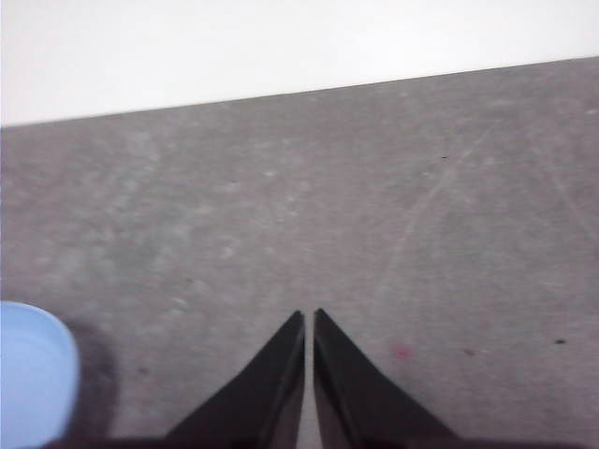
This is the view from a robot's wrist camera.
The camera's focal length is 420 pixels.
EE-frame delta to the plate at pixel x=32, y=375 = Left 6.8 in, then down 4.4 in, then forward 4.3 in.
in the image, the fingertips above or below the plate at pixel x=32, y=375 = Above.
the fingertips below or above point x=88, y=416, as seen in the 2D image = Above.
